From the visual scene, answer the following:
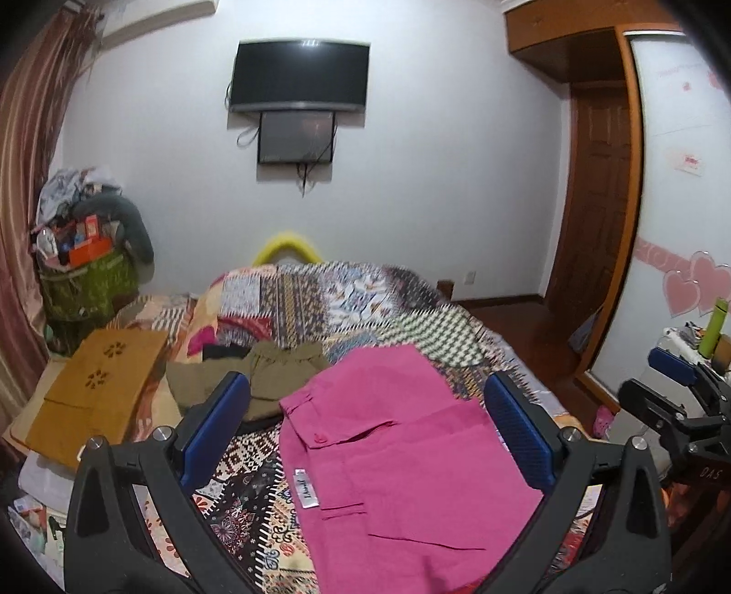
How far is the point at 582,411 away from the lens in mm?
1035

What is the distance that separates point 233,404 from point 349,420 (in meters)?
0.330

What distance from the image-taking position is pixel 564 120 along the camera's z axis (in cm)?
159.8

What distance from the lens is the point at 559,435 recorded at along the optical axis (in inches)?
2.52

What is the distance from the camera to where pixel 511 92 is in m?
1.449

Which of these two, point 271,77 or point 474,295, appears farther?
point 474,295

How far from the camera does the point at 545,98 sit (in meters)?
1.513

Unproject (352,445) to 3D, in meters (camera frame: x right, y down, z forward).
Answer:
(-0.020, 0.202, 0.338)

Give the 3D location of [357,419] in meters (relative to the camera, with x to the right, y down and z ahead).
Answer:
(-0.013, 0.187, 0.391)

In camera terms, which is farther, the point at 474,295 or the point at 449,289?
the point at 474,295

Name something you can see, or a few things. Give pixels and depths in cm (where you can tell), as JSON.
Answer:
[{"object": "patchwork bedspread", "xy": [366, 302], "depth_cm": 81.4}, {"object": "mustard folded cloth", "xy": [101, 393]}, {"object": "wardrobe", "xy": [685, 183]}]

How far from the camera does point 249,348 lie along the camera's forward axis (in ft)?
2.045

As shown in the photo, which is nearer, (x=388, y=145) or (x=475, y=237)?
(x=388, y=145)

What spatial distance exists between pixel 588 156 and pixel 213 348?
258.4 centimetres

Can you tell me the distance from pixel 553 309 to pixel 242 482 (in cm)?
252.9

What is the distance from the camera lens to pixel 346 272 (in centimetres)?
92.4

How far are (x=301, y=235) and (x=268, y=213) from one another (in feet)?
0.754

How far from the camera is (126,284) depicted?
1175 mm
